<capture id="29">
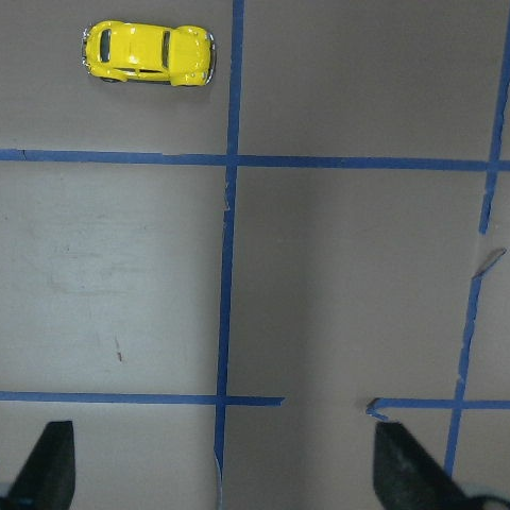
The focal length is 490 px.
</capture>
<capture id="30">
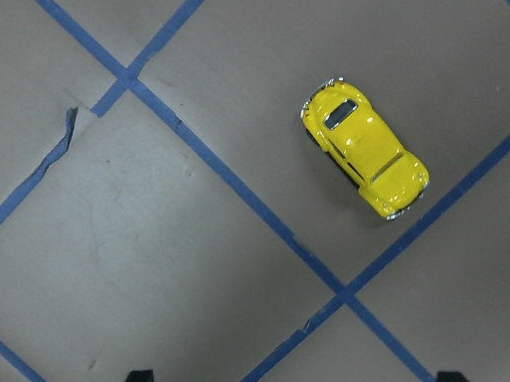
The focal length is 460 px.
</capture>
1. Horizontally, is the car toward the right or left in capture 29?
Left
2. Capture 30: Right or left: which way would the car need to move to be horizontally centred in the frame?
Left
